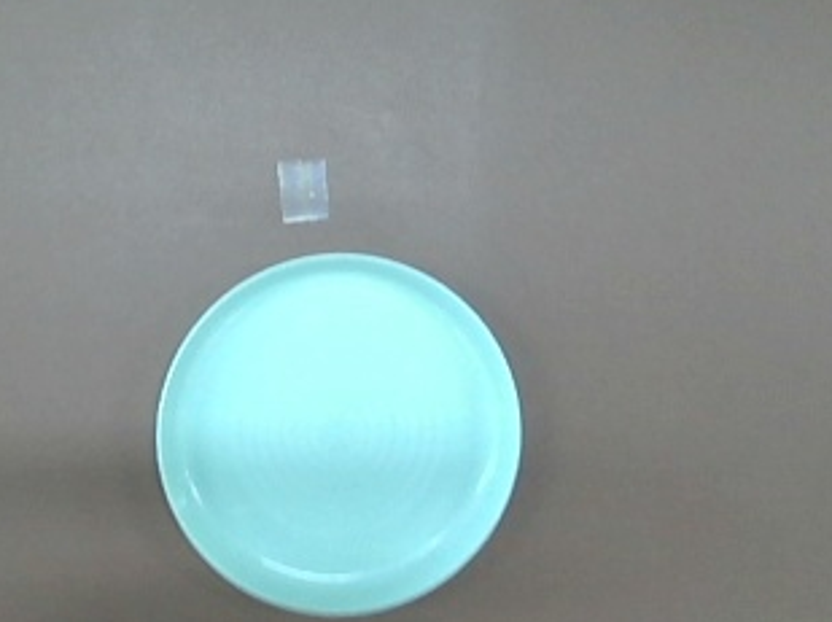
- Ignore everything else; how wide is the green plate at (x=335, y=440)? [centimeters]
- 18.7 cm
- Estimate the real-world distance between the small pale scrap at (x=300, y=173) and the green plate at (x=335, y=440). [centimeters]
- 13.7 cm
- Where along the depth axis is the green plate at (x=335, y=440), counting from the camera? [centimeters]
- 54.2 cm
